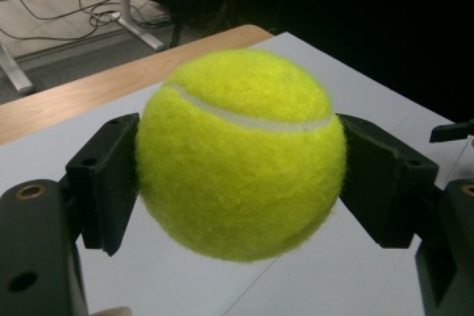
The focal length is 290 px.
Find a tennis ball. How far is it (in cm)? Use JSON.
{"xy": [241, 140], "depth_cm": 7.6}
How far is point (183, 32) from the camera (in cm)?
200.6
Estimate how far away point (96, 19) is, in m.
1.983
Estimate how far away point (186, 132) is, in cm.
7.9
